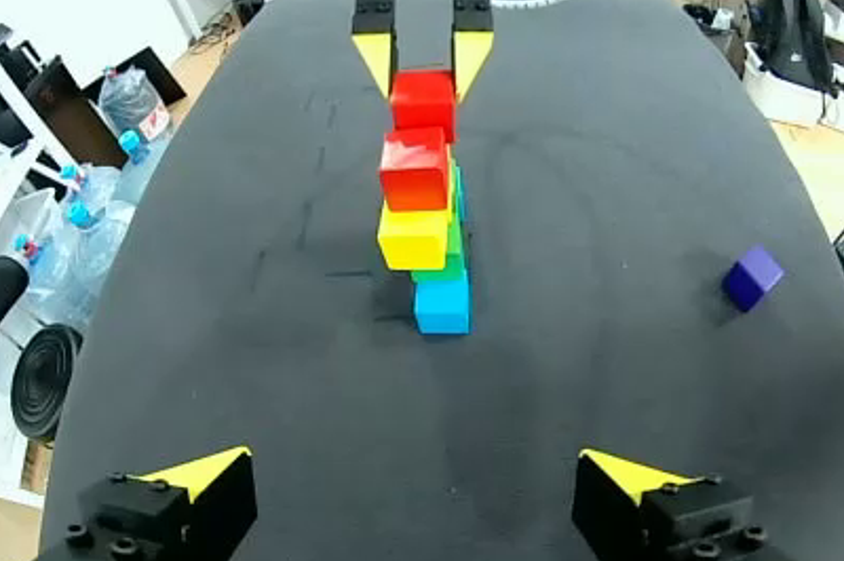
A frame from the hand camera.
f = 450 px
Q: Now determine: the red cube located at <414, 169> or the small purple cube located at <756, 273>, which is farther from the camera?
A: small purple cube
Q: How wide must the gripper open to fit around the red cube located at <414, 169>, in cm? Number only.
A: 3.1
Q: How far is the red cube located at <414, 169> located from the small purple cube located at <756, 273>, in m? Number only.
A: 0.235
